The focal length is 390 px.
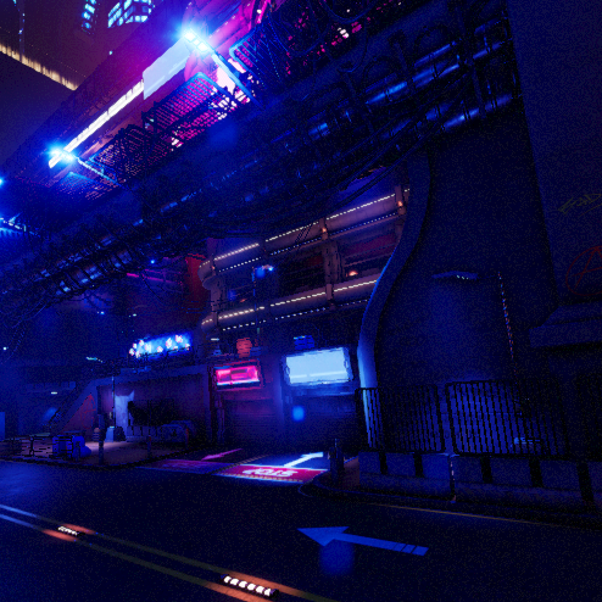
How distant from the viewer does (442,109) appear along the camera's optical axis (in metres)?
12.4

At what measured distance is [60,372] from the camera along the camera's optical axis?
141ft

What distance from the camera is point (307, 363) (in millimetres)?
18828

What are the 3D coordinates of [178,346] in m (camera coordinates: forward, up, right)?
(43.55, -5.39, -14.15)

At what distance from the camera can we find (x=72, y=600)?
611 centimetres

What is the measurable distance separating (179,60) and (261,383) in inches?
1713

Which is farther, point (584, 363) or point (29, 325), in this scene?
point (29, 325)

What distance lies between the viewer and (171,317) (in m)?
45.9

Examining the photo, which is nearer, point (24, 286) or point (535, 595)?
point (535, 595)

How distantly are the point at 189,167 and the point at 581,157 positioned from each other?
12954 mm

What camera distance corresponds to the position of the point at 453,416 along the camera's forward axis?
13.8 m

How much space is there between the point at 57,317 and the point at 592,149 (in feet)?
157

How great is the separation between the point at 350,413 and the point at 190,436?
9646 mm

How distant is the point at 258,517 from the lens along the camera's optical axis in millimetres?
9610

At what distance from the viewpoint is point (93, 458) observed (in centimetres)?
1969

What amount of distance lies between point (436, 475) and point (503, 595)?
14.0 ft

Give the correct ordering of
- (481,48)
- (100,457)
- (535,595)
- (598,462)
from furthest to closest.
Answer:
(100,457)
(481,48)
(598,462)
(535,595)

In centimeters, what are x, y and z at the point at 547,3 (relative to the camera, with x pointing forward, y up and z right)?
(932, 633, 524)

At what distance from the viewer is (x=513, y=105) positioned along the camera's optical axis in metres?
12.0

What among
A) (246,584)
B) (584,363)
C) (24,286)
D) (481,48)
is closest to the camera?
(246,584)

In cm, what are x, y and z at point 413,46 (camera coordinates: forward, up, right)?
(1145, 682, 300)

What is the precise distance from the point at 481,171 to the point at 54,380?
46.5 meters
